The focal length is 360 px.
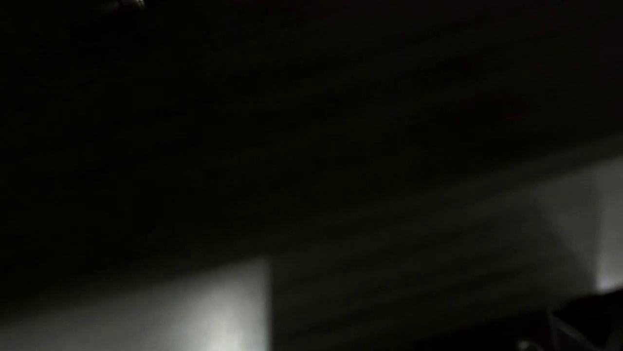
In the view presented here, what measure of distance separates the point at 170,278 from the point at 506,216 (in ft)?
0.090

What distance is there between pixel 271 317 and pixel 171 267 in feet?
0.065

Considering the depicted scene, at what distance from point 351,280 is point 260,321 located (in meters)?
0.018

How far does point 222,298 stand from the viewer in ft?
0.131

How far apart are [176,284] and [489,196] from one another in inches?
1.00

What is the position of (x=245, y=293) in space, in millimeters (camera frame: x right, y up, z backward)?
(-8, -13, -40)

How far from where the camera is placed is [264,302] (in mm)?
41

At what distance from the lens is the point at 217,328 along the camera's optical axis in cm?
4.3

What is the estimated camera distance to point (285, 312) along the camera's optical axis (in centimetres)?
4.3

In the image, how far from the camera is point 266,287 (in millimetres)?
40

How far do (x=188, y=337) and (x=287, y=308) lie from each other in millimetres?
12

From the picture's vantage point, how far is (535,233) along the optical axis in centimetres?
3.1

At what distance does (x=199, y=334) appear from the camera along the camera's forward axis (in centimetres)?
4.3

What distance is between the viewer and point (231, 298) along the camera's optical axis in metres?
0.040

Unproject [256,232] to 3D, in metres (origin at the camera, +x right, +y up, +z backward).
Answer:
(-0.004, -0.004, -0.028)

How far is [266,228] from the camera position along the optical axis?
1.10 inches

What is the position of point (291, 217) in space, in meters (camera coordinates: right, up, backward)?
(-0.002, -0.003, -0.028)
